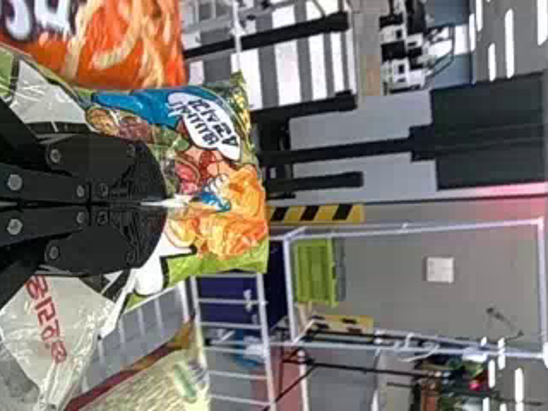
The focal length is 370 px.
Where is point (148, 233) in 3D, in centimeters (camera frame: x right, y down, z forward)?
(-6.5, 1.5, 19.5)

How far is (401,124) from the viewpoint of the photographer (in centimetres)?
186.0

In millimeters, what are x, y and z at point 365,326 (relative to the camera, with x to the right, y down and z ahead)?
(504, 662, 2009)

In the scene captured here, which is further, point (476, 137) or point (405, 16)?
point (405, 16)

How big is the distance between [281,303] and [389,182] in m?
0.83

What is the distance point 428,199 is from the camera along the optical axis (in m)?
1.85

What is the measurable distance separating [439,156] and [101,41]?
1084 mm

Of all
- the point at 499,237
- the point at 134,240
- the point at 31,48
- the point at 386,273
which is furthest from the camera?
the point at 386,273

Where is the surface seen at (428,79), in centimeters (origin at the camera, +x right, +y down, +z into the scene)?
(349.5, -283.6, 814.8)

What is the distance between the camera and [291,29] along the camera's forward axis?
1.49 metres

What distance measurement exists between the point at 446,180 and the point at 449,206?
68.4 cm

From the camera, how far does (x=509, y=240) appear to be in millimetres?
1675

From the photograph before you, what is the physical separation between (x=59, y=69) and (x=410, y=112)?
6.082 ft

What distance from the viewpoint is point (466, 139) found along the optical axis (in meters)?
1.07

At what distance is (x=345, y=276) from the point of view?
2.01 meters

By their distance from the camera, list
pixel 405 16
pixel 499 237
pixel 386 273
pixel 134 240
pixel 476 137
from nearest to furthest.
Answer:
pixel 134 240 < pixel 476 137 < pixel 499 237 < pixel 386 273 < pixel 405 16

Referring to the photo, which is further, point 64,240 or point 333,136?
point 333,136

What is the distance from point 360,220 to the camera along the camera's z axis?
6.379 ft

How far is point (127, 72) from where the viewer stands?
0.27m

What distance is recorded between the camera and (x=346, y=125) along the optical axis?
1.98 metres

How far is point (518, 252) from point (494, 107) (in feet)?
2.95

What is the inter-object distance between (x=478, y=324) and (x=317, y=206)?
3.311 feet

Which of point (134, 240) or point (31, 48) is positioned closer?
point (134, 240)
